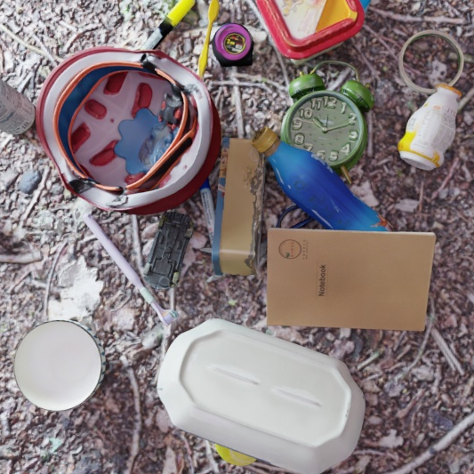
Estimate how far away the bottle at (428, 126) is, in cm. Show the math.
Opposite edges: (450, 85), (414, 167)
Actual span ~ 11.6 cm
Span in pixels = sqrt((450 - 414)**2 + (167 - 85)**2) = 90 px
Focal length ~ 820 px
Distance = focal length * actual span / span in pixels = 820 * 11.6 / 90 = 105.7 cm
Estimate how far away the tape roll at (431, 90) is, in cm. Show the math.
Opposite edges: (397, 61), (464, 61)
Actual span ~ 9.0 cm
Span in pixels = 464 - 397 = 67 px
Distance = focal length * actual span / span in pixels = 820 * 9.0 / 67 = 110.1 cm
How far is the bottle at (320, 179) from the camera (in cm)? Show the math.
Opposite edges: (263, 128), (373, 231)
Actual span ~ 18.9 cm
Span in pixels = sqrt((373 - 263)**2 + (231 - 128)**2) = 151 px
Distance = focal length * actual span / span in pixels = 820 * 18.9 / 151 = 102.6 cm
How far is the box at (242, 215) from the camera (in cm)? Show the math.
Opposite edges: (243, 138), (234, 275)
Actual span ~ 17.4 cm
Span in pixels = sqrt((243 - 234)**2 + (275 - 138)**2) = 137 px
Distance = focal length * actual span / span in pixels = 820 * 17.4 / 137 = 104.1 cm
